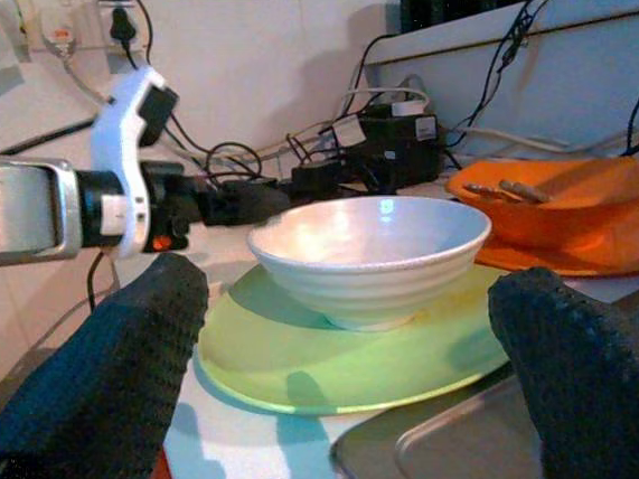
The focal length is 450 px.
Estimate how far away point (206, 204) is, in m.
0.30
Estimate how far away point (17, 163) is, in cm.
22.3
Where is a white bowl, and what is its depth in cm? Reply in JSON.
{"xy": [327, 247], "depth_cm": 35.5}
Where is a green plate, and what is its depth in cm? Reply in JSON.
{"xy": [270, 350], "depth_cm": 28.4}
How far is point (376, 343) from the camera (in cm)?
27.8
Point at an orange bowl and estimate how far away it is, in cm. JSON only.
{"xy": [573, 188], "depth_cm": 44.8}
